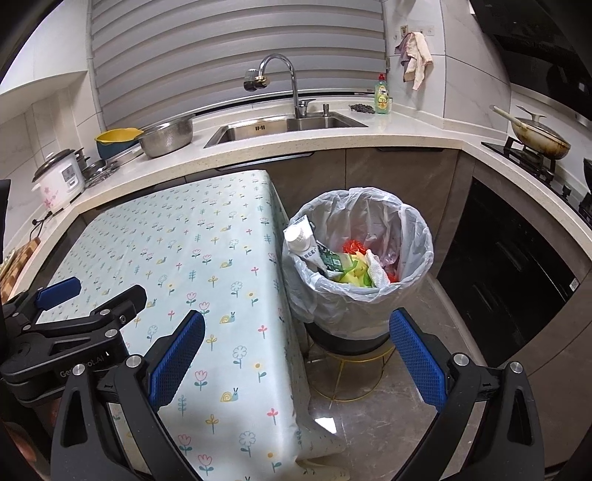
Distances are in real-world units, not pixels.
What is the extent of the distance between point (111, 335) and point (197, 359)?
0.174m

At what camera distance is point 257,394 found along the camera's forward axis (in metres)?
0.190

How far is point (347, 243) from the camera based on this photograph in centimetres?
48.9

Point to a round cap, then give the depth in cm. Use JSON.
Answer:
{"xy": [302, 236], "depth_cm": 31.9}

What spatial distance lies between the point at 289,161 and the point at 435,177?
1.919ft

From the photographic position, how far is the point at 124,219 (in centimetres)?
51.9

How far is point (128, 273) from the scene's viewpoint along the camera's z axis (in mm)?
341

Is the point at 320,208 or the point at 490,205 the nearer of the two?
the point at 320,208

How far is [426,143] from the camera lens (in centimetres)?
65.2

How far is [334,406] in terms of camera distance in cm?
74.2

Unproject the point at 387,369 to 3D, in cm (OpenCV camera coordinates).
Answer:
(38.2, 51.3, 82.2)

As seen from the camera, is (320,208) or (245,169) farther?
(245,169)

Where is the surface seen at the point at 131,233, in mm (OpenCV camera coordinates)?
(-402, -37, 448)

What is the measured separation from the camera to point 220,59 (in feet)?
2.637

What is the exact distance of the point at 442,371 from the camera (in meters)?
0.061

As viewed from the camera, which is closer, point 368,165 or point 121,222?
point 121,222

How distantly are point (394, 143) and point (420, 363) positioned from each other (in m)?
0.738

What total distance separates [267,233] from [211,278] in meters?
0.124
